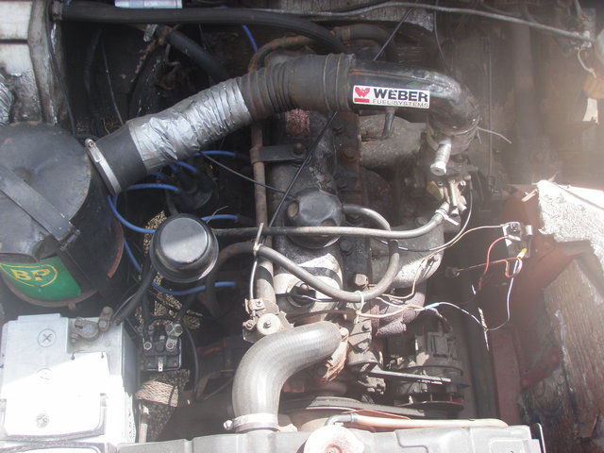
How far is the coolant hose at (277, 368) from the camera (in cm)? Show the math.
Opposite edges: (318, 321), (236, 432)
Physical size ≈ 16.5 cm
Apparent size = √((318 − 236)² + (432 − 321)²) = 138 px
Focal length ≈ 660 px
Distance = focal length × physical size / apparent size = 660 × 16.5 / 138 = 78.9 cm
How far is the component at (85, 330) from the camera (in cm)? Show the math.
Opposite edges: (69, 332), (100, 332)
Physical size ≈ 4.4 cm
Apparent size = 100 − 69 = 31 px
Distance = focal length × physical size / apparent size = 660 × 4.4 / 31 = 93.7 cm
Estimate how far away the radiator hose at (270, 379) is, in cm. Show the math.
Opposite edges: (316, 322), (234, 431)
Physical size ≈ 16.4 cm
Apparent size = √((316 − 234)² + (431 − 322)²) = 136 px
Distance = focal length × physical size / apparent size = 660 × 16.4 / 136 = 79.6 cm
